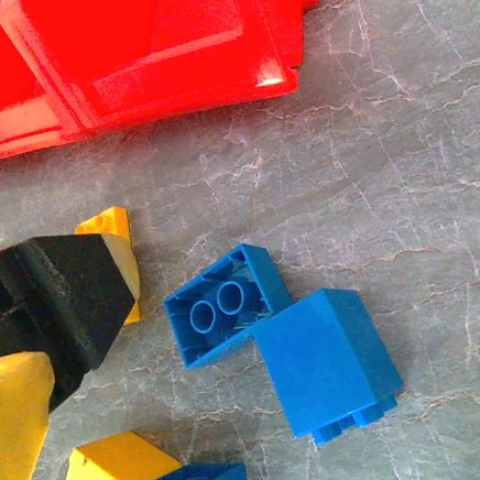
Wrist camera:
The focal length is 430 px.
Question: In the wrist camera image, which vertical direction is the blue lego at pixel x=334, y=374 from the yellow lego at pixel x=121, y=457? Select down or up.
1: down
2: up
Answer: 2

Question: How should the gripper move sideways to get away from the yellow lego at pixel x=121, y=457: to the left or to the right?
1: right
2: left
Answer: 1

Question: Is the blue lego at pixel x=334, y=374 sitting left or right of the yellow lego at pixel x=121, y=457 in the photo?
1: right
2: left
Answer: 1

Question: do the fingertips overshoot the yellow lego at pixel x=121, y=457 when the gripper goes 5.1 inches forward?
1: Yes
2: No
Answer: 1

Question: Does moving the gripper forward 0.8 inches result in the fingertips stopping short of the blue lego at pixel x=334, y=374?
1: Yes
2: No
Answer: 1

